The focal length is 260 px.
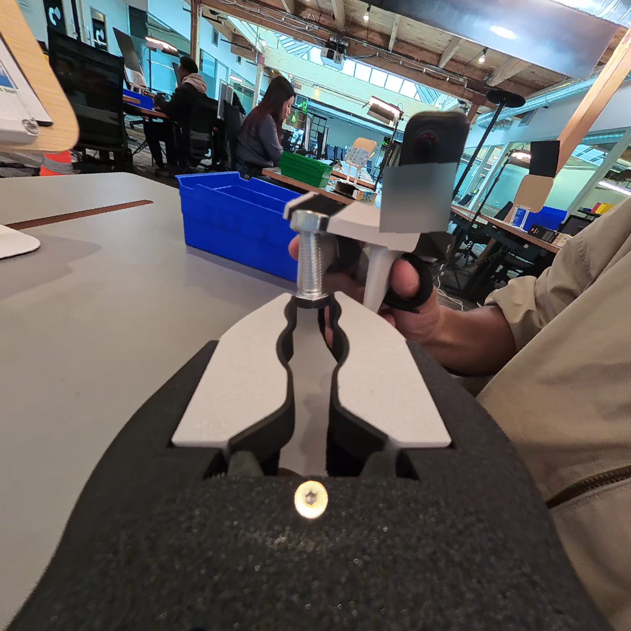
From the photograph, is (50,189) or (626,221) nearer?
(626,221)

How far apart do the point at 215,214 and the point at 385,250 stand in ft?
1.131

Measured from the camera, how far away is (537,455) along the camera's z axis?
0.248 m

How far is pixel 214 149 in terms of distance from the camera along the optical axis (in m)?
3.858

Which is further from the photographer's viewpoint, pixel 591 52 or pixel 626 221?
pixel 591 52

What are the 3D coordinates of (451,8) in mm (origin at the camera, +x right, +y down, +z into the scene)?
(1498, -3377, 2911)

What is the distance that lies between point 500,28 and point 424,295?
15.262ft

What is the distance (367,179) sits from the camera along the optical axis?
272.6cm

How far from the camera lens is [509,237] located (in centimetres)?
222.3

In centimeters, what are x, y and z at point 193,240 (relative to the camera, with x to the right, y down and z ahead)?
(-20.0, -12.3, 43.2)

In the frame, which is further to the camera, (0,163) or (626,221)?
(0,163)

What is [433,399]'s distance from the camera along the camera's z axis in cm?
7.3

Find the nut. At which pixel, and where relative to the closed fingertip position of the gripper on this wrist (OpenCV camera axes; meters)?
[311, 300], offset (-0.001, 0.003, -0.020)

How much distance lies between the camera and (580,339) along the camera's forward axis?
25.0 cm

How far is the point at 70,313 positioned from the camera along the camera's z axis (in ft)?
0.821

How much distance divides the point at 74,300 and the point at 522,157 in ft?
10.327

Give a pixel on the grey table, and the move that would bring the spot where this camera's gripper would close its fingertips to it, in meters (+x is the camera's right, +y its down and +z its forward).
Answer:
(102, 324), offset (-0.201, 0.018, 0.108)

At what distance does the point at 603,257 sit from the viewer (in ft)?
0.922

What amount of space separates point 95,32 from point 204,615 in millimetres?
7957
